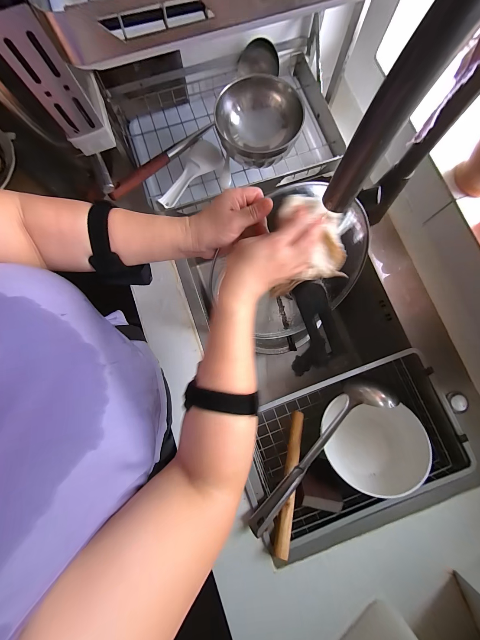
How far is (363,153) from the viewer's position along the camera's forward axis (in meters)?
0.193

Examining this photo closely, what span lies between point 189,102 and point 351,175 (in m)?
0.503

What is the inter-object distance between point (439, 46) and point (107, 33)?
0.826ft

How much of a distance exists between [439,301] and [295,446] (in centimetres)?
41.7

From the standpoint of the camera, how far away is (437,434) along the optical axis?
0.471 meters

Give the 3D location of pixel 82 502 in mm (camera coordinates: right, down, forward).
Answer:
(-106, 123, 168)

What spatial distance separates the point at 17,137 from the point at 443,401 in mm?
975

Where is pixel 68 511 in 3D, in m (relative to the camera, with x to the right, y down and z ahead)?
(-0.109, 0.122, 0.159)

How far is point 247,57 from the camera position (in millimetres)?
472

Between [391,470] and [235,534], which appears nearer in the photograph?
[235,534]

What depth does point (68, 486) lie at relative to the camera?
166mm

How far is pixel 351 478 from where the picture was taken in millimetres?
475

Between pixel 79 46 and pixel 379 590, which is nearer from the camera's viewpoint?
pixel 79 46

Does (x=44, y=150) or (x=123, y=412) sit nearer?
(x=123, y=412)

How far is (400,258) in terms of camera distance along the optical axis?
1.678ft

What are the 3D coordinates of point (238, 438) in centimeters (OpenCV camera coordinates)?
(-0.1, 11.7, 24.6)

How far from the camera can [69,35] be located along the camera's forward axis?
20.7 centimetres

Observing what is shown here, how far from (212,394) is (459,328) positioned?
0.502 meters

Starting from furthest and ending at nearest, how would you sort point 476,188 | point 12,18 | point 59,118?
1. point 476,188
2. point 59,118
3. point 12,18

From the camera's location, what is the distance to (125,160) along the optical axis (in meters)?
0.476

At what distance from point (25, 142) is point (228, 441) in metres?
0.703

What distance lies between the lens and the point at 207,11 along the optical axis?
0.729 ft

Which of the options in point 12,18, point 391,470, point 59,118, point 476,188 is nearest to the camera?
point 12,18
